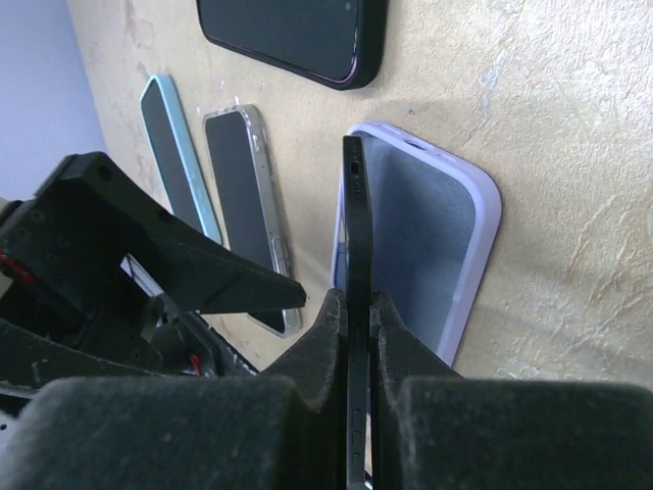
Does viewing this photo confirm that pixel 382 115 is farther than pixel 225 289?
No

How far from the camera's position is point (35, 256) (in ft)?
0.598

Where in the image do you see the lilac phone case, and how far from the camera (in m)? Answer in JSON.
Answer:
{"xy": [435, 235], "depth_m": 0.166}

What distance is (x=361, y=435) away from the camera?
107 mm

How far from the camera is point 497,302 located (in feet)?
0.513

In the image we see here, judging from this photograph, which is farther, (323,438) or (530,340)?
(530,340)

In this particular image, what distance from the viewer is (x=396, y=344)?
9.4cm

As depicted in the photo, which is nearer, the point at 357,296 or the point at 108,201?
the point at 357,296

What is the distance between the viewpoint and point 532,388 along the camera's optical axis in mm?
33

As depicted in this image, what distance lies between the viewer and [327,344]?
0.095m

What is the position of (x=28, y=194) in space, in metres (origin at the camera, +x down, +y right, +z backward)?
(-0.072, -0.426, -0.670)

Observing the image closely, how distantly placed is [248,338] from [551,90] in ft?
1.094

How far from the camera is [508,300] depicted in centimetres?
15.2

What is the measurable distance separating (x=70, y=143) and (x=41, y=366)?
2.048ft

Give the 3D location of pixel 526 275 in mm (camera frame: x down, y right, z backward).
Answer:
(10, 67, -143)

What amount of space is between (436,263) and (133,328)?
0.152 metres

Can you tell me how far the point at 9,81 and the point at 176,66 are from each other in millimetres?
418

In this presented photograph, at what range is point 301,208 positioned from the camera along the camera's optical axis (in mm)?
256
